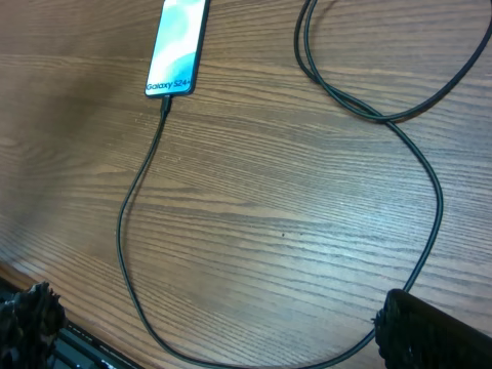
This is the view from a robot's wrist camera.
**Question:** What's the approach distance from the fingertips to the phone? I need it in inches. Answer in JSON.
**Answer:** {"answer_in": 16.8}

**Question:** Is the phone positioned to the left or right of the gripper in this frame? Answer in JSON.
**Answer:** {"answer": "left"}

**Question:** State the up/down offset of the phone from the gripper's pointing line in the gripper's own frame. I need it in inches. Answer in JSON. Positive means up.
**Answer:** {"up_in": 2.8}

